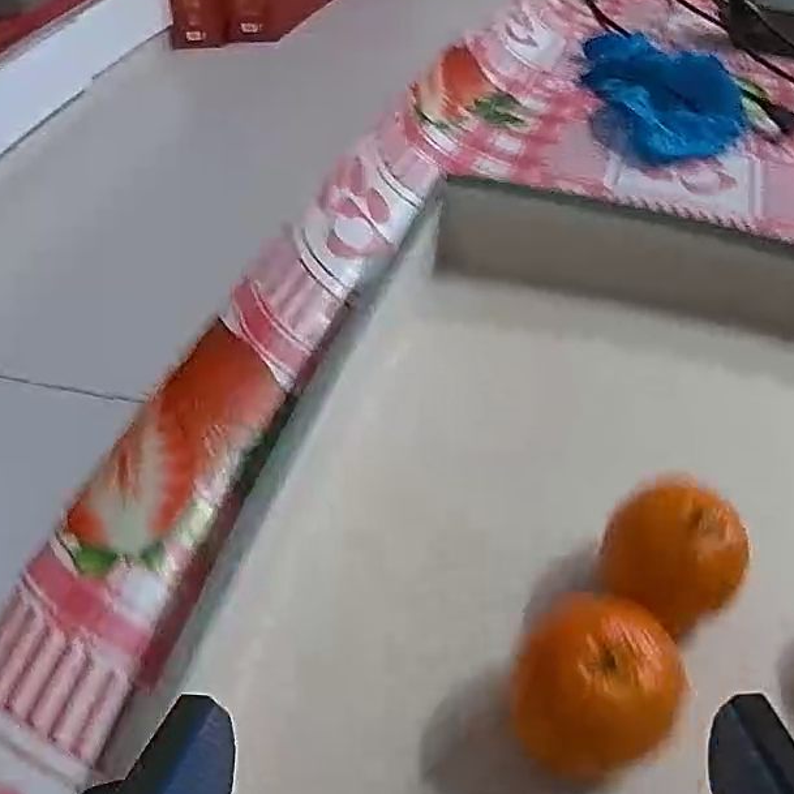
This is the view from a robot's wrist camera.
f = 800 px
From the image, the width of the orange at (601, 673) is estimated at 3 centimetres.
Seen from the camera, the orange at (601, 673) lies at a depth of 15 centimetres.
